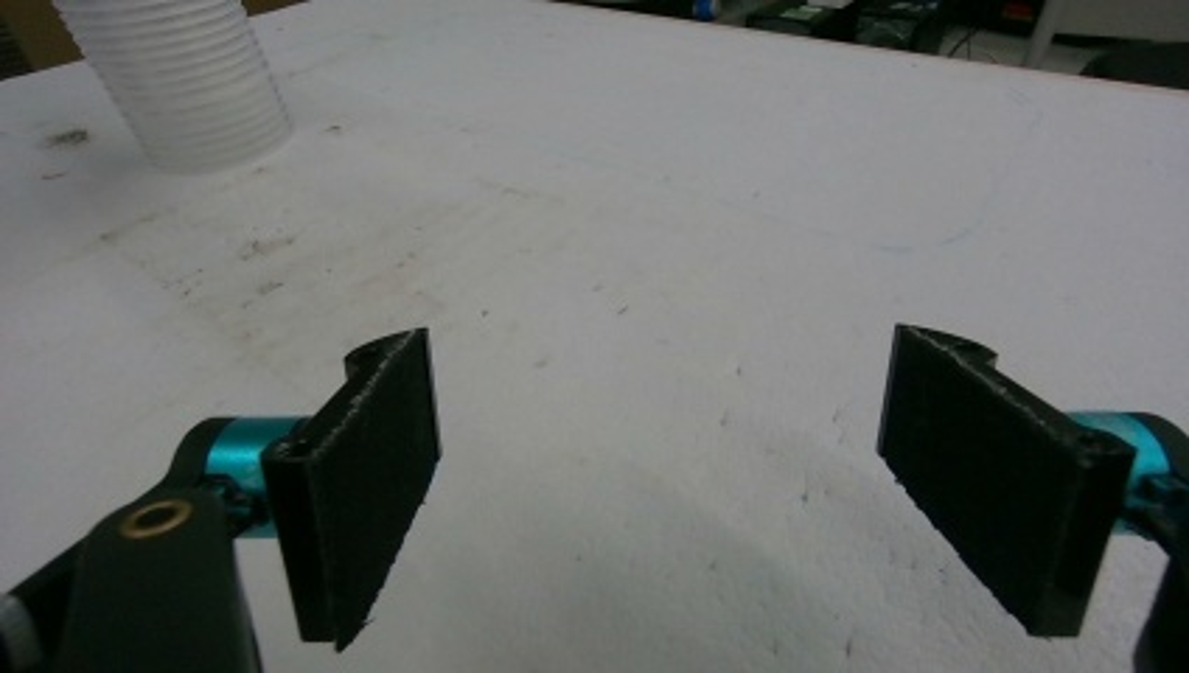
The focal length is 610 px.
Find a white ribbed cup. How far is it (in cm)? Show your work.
Location: (183, 85)
Opposite edges: (110, 97), (257, 35)
Apparent size = √((257 - 110)² + (97 - 35)²) = 160 px
Real size ≈ 7.0 cm
Distance from the camera = focal length × real size / apparent size = 610 × 7.0 / 160 = 26.7 cm
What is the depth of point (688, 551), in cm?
13.2
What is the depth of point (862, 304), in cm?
19.0
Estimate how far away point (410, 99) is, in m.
0.350
